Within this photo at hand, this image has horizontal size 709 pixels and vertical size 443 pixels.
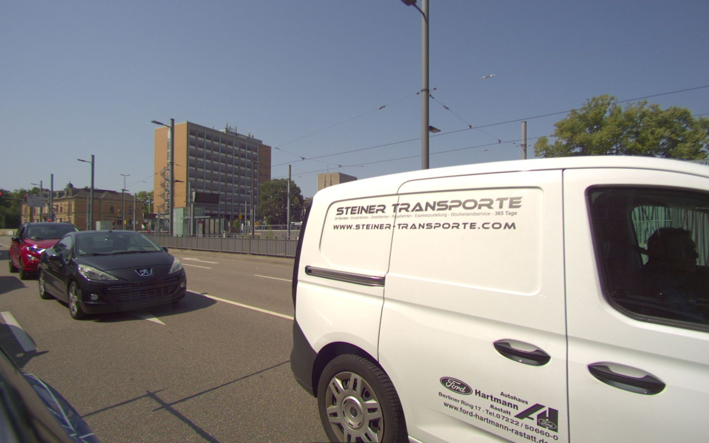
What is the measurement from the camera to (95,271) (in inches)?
231

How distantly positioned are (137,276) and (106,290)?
0.49 meters

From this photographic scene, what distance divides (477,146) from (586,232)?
638mm

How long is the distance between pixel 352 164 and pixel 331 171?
0.74 feet

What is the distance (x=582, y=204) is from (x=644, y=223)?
215 millimetres

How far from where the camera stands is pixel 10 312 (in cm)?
647

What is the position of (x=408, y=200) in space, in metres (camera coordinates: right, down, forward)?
(0.34, -0.11, 2.14)

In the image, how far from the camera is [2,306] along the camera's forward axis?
7006 millimetres

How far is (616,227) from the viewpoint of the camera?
1.47 m

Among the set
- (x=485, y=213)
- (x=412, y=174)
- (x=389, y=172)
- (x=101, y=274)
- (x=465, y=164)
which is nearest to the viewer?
(x=485, y=213)

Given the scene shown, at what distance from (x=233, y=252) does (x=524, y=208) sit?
62.2 ft

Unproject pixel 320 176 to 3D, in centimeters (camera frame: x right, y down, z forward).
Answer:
(-20, -30, 261)

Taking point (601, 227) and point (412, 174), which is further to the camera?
point (412, 174)

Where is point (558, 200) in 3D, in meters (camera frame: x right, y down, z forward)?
(0.91, -0.08, 1.60)

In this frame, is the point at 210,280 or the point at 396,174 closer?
the point at 396,174

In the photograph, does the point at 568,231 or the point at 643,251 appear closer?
the point at 643,251

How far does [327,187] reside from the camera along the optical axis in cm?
268

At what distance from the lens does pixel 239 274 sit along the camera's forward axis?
484 inches

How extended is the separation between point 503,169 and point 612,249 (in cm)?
60

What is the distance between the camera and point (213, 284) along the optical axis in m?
9.58

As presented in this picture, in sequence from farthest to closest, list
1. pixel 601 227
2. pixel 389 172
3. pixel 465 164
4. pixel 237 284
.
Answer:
1. pixel 237 284
2. pixel 389 172
3. pixel 465 164
4. pixel 601 227

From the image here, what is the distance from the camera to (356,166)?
2.46 meters

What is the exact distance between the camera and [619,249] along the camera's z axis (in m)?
1.44
